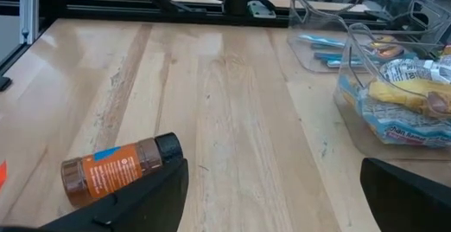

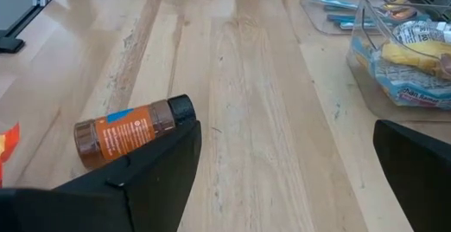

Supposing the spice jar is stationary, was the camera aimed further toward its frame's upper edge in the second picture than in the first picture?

No.

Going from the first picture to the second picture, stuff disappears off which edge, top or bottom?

Top.

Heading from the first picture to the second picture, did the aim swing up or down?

Down.

